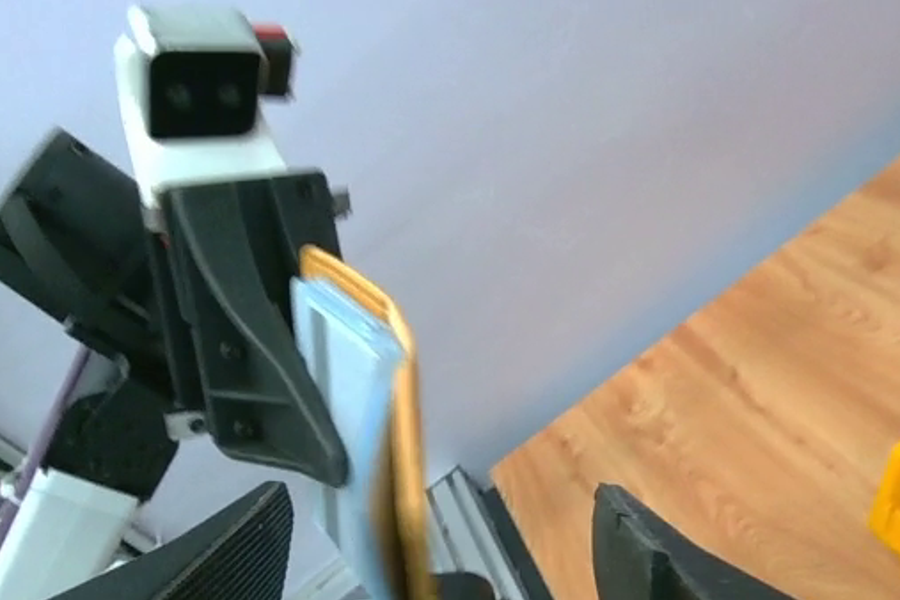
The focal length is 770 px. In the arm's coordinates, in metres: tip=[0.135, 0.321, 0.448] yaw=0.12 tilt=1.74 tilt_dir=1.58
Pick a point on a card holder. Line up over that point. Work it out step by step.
Card holder: pixel (409, 497)
Going straight down, the gripper lands: below the image
Error right in the image ~ -0.032 m
Error up in the image ~ 0.044 m
Image right, in the arm's axes = (cos(yaw), sin(yaw)) = (cos(0.12), sin(0.12)) = (0.993, 0.120)
Image up, in the arm's axes = (-sin(yaw), cos(yaw)) = (-0.120, 0.993)
Move = error right * image right + error up * image up = -0.032 * (0.993, 0.120) + 0.044 * (-0.120, 0.993) = (-0.037, 0.040) m
Target = tip + move = (0.135, 0.321) + (-0.037, 0.040) = (0.098, 0.361) m
Length of the move = sqrt((-0.037)**2 + 0.040**2) = 0.054 m
Already lined up (within 0.02 m)? 0.054 >= 0.02, so no
